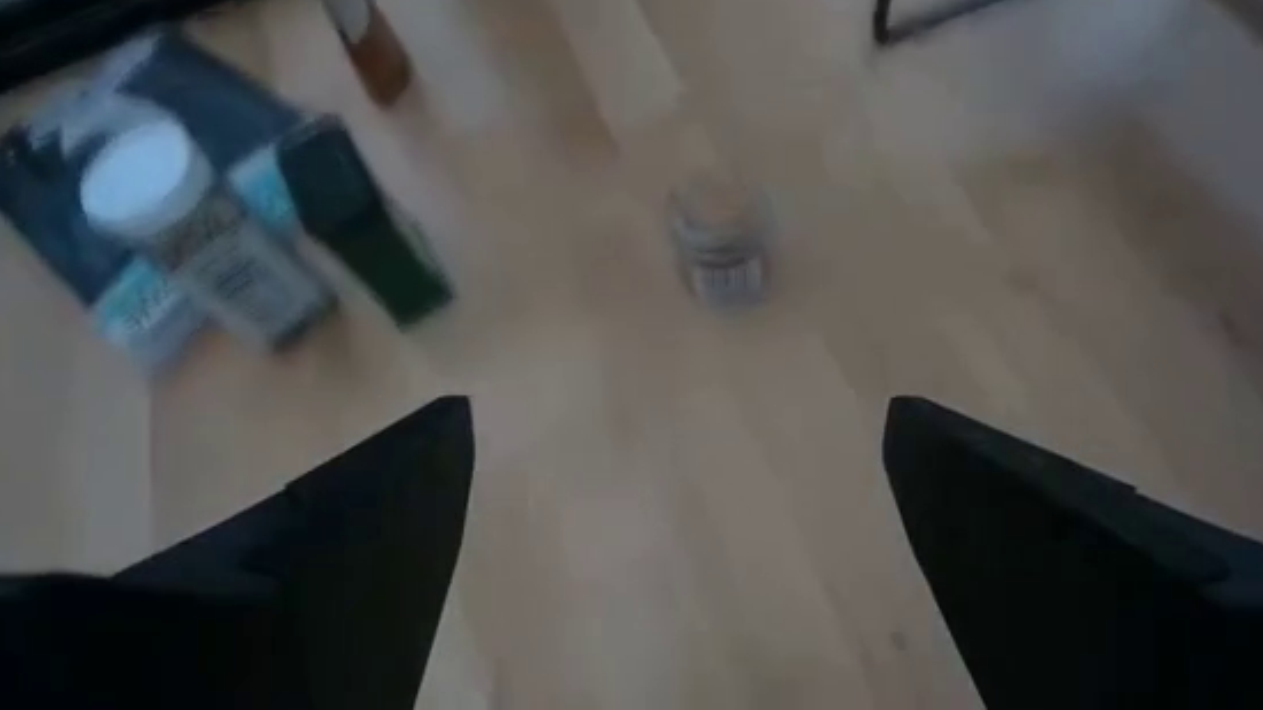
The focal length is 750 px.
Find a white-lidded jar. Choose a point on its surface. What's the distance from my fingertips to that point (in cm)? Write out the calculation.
Where the fingertips would meet: at (680, 423), depth ≈ 10.9 cm
White-lidded jar: at (159, 203), depth ≈ 27.1 cm
Ahead = object depth - fingertip depth = 27.1 - 10.9 = 16.2 cm
Right of the fingertips ≈ -17.6 cm
Down from the fingertips ≈ -5.3 cm
Straight-line distance = √(ahead² + right² + down²) = √(16.2² + (-17.6)² + (-5.3)²) = 24.5 cm
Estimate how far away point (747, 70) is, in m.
0.385
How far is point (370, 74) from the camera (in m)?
0.409
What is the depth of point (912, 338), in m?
0.301
